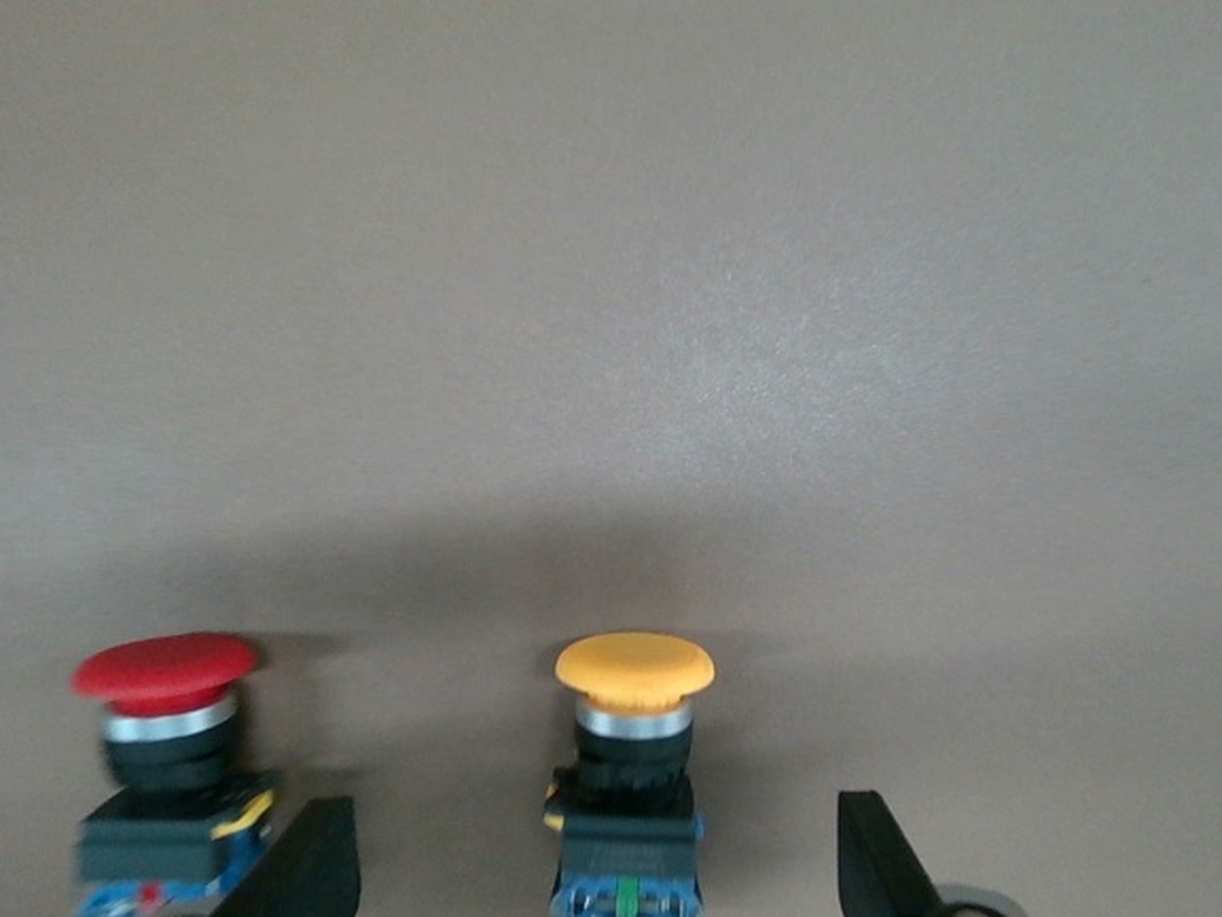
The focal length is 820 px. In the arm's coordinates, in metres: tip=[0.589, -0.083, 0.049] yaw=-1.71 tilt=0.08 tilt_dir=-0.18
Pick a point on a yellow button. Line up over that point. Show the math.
Yellow button: pixel (630, 672)
Where the gripper would land: (605, 749)
Error right in the picture ~ 0.006 m
Error up in the picture ~ 0.019 m
Picture right, in the arm's axes = (cos(yaw), sin(yaw)) = (cos(-1.71), sin(-1.71)) = (-0.139, -0.990)
Picture up, in the arm's axes = (-sin(yaw), cos(yaw)) = (0.990, -0.139)
Move = error right * picture right + error up * picture up = 0.006 * (-0.139, -0.990) + 0.019 * (0.990, -0.139) = (0.018, -0.009) m
New position = tip + move = (0.589, -0.083) + (0.018, -0.009) = (0.607, -0.092) m
Length of the move = sqrt(0.018**2 + (-0.009)**2) = 0.02012 m
Lined up to begin with (within 0.02 m)? 0.02012 >= 0.02, so no
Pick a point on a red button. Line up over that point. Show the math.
Red button: pixel (164, 676)
Where the gripper would land: (605, 749)
Error right in the picture ~ -0.106 m
Error up in the picture ~ 0.021 m
Picture right, in the arm's axes = (cos(yaw), sin(yaw)) = (cos(-1.71), sin(-1.71)) = (-0.139, -0.990)
Picture up, in the arm's axes = (-sin(yaw), cos(yaw)) = (0.990, -0.139)
Move = error right * picture right + error up * picture up = -0.106 * (-0.139, -0.990) + 0.021 * (0.990, -0.139) = (0.036, 0.102) m
New position = tip + move = (0.589, -0.083) + (0.036, 0.102) = (0.625, 0.019) m
Length of the move = sqrt(0.036**2 + 0.102**2) = 0.108 m
Lined up to begin with (within 0.02 m)? 0.108 >= 0.02, so no
